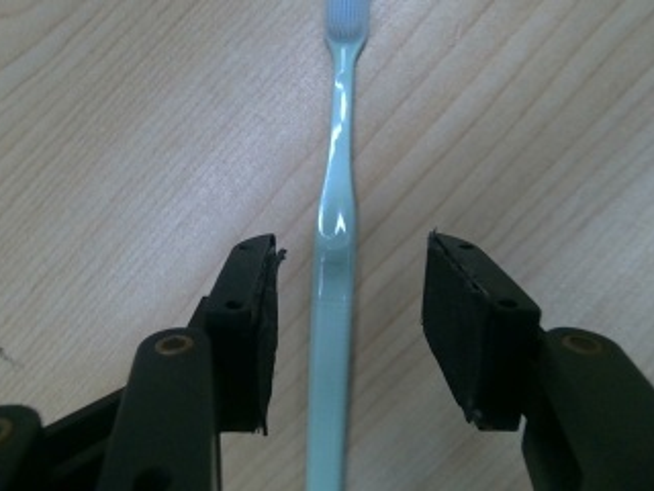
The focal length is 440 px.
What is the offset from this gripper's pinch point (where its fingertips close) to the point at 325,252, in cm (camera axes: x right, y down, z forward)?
(-0.5, -0.4, 2.4)

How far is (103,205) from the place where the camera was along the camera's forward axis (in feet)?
0.46

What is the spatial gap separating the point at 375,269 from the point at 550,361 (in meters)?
0.08

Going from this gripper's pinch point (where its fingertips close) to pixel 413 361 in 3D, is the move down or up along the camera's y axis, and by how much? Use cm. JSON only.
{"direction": "down", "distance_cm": 3.1}

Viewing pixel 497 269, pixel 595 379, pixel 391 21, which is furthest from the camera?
pixel 391 21

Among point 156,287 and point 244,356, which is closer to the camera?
point 244,356

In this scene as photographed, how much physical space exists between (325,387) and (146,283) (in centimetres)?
6.9

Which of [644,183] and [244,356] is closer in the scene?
[244,356]

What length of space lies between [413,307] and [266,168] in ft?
0.21

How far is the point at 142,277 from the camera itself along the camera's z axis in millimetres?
145

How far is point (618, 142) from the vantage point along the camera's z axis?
0.13 metres

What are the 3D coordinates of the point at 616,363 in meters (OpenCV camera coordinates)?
(0.042, 0.017, 0.066)

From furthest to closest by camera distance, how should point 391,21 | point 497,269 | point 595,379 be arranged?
point 391,21
point 497,269
point 595,379

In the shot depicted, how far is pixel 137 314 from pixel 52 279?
0.106 feet

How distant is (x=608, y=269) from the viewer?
137mm

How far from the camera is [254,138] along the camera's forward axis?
0.444 feet

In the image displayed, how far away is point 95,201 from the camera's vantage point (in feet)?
0.46

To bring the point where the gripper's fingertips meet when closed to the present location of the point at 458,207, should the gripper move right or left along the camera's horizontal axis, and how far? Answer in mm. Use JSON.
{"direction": "right", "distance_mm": 35}

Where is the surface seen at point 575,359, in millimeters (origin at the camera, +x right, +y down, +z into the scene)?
(37, 17, 67)

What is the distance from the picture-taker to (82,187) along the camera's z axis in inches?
5.53

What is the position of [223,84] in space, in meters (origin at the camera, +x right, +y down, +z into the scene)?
(-0.031, -0.049, 0.133)

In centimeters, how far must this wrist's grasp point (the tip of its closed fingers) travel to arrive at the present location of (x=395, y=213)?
3.3

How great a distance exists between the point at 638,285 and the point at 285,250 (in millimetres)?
108

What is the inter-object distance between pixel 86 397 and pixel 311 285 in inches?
3.65

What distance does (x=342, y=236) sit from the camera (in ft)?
0.45

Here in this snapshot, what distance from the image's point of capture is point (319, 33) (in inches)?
5.08

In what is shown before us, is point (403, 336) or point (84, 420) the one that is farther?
point (403, 336)
